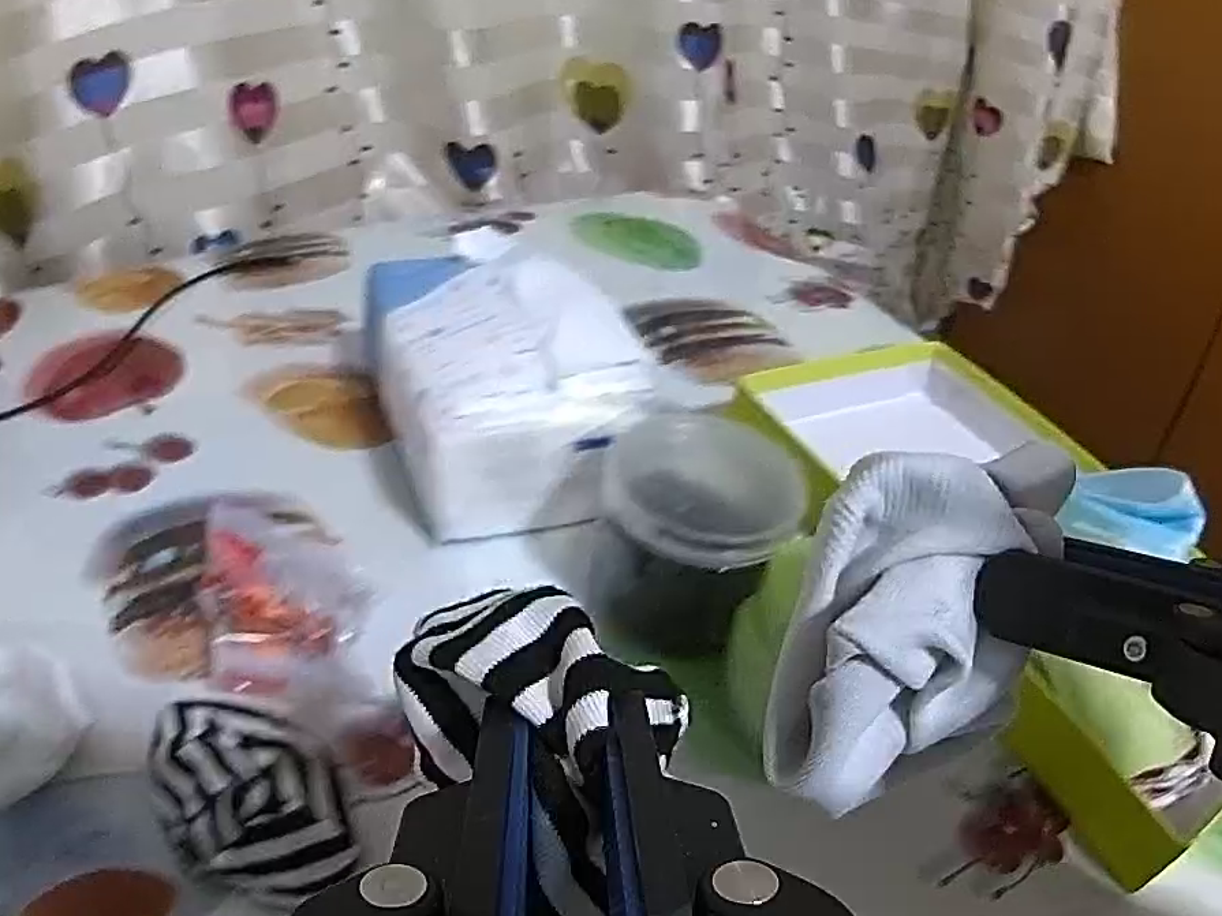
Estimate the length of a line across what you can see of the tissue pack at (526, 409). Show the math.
True size ≈ 11.2 cm
Endpoints: (479, 268), (565, 523)
Size in pixels = √((565 − 479)² + (523 − 268)²) = 269 px
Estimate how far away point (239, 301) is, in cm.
47.4
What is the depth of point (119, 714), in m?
0.248
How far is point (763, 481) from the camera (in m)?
0.279
